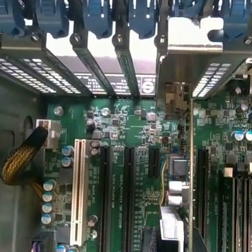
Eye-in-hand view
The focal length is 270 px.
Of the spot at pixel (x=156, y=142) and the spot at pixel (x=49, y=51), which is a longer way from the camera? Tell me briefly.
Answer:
The spot at pixel (x=156, y=142), by depth.
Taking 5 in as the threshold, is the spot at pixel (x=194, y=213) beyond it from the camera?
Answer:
yes
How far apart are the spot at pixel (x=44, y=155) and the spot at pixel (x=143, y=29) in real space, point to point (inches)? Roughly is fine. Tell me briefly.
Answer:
Looks like 6 in.
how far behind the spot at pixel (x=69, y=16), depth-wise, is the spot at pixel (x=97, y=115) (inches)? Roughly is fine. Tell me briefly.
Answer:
About 4 in.
